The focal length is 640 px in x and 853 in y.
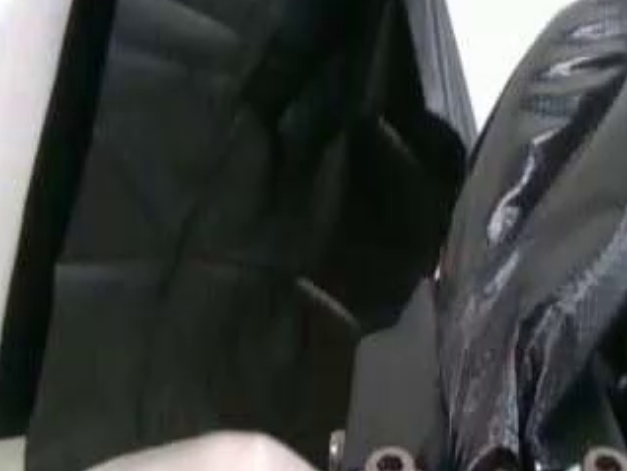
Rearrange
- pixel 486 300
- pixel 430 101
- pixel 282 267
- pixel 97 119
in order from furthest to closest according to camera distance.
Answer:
pixel 282 267, pixel 430 101, pixel 97 119, pixel 486 300

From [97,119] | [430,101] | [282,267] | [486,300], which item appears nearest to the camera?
[486,300]

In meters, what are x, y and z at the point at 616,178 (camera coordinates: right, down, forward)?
(0.051, -0.007, 0.103)

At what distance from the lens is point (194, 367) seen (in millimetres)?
487

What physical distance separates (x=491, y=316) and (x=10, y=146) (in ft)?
1.19

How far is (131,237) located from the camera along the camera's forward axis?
1.344 ft

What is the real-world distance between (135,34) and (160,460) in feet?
0.87

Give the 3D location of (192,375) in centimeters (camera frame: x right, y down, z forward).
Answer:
(-8.7, 7.9, 48.7)

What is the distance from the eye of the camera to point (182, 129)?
1.353ft

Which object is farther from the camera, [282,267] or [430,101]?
[282,267]

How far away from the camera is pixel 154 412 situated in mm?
473

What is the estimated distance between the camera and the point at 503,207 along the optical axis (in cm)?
11.1

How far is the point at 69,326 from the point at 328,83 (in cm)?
20.5

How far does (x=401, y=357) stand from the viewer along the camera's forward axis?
11.1 centimetres

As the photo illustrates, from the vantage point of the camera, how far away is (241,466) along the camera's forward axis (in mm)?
566

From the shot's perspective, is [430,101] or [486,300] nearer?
[486,300]

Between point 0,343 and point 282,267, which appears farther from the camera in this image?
point 282,267

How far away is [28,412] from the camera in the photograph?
416 millimetres

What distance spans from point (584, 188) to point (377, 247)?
0.40 meters

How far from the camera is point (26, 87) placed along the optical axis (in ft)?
1.30

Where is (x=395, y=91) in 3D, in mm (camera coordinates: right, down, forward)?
(61, -76, 464)

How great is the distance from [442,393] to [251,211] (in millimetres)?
377

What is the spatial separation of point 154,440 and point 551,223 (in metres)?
0.42
